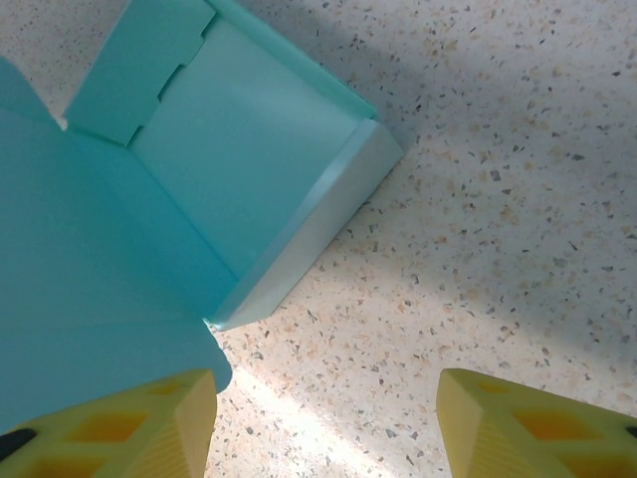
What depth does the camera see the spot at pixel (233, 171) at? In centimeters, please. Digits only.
20.8
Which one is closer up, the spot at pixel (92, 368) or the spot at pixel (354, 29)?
spot at pixel (92, 368)
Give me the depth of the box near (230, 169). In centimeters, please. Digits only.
20.9
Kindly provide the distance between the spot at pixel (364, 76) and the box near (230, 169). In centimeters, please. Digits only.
8.4
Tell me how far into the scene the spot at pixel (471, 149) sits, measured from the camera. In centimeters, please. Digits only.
15.9
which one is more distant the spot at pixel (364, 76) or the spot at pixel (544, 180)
spot at pixel (364, 76)
